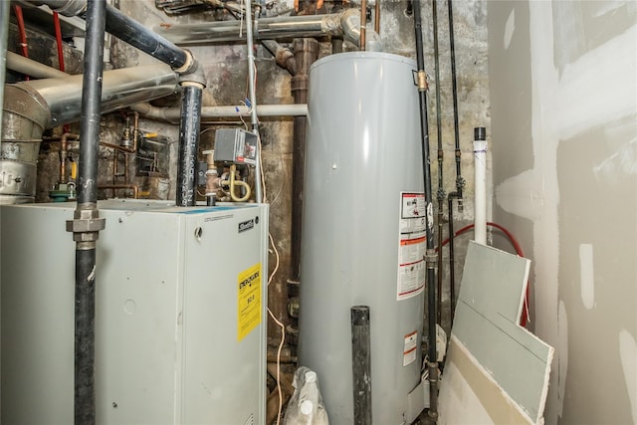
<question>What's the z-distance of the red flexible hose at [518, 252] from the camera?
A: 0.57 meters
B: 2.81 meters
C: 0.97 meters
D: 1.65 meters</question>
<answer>D</answer>
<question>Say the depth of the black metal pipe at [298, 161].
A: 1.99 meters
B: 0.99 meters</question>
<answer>A</answer>
